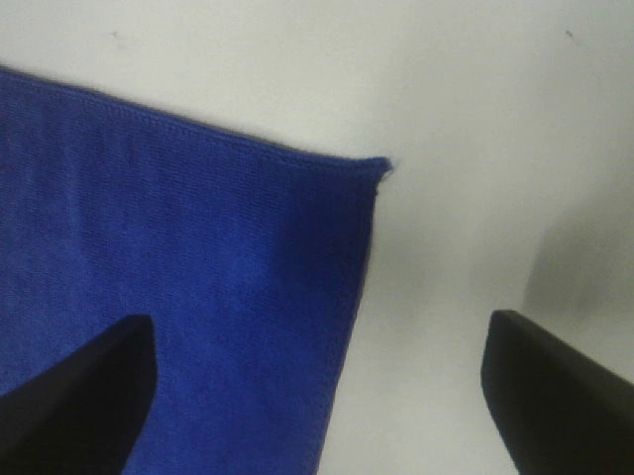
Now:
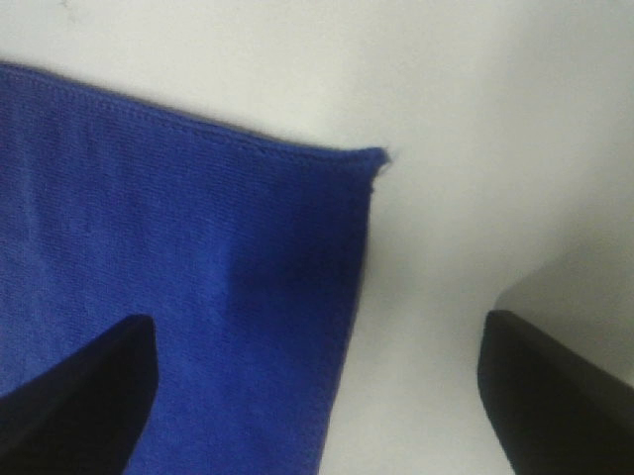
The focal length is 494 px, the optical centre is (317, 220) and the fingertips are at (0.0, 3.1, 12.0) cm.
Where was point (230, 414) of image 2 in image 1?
[247, 390]
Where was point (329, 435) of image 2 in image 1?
[335, 408]
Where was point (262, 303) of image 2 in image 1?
[278, 291]
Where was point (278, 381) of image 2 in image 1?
[291, 359]
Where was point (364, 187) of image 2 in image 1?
[369, 190]
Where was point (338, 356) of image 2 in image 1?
[344, 336]
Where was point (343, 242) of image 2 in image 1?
[350, 238]
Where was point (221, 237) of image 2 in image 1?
[244, 233]
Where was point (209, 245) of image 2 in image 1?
[233, 241]
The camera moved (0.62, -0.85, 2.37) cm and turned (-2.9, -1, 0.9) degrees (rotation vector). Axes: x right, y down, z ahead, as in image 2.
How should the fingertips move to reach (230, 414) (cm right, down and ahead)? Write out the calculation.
Match in image 1: (247, 390)
Lens distortion: small
Corrected for the turn = (247, 390) rotated by (2.9, 1, -0.9) degrees = (259, 363)
Disparity in y = 363 − 414 = -51 px
Pixels from centre = 363 − 220 = 143 px
Depth = (focal length × move down − pixels from centre × move ahead) ÷ disparity = (494 × (-0.85) − 143 × 2.37) ÷ (-51) = (-419.9 − 338.91) ÷ (-51) = -758.81 ÷ (-51) = 14.9 cm
Right of the camera = (x − centre x) × depth ÷ focal length = (230 − 317) × 14.9 ÷ 494 = -2.6 cm
Down from the camera = (y − centre y) × depth ÷ focal length = (414 − 220) × 14.9 ÷ 494 = 5.9 cm
Offset = (right, down, depth) − fingertips = (-2.6, 5.9, 14.9) − (0.0, 3.1, 12.0) = (-2.6, 2.8, 2.9) cm
Between the fingers? no
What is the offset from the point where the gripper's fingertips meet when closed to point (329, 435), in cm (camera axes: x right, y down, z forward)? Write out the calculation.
Match in image 1: (335, 408)
Lens distortion: small
Corrected for the turn = (335, 408) rotated by (2.9, 1, -0.9) degrees = (346, 380)
Disparity in y = 380 − 435 = -55 px
Pixels from centre = 380 − 220 = 160 px
Depth = (focal length × move down − pixels from centre × move ahead) ÷ disparity = (494 × (-0.85) − 160 × 2.37) ÷ (-55) = (-419.9 − 379.2) ÷ (-55) = -799.1 ÷ (-55) = 14.5 cm
Right of the camera = (x − centre x) × depth ÷ focal length = (329 − 317) × 14.5 ÷ 494 = 0.4 cm
Down from the camera = (y − centre y) × depth ÷ focal length = (435 − 220) × 14.5 ÷ 494 = 6.3 cm
Offset = (right, down, depth) − fingertips = (0.4, 6.3, 14.5) − (0.0, 3.1, 12.0) = (0.4, 3.2, 2.5) cm
Between the fingers? no
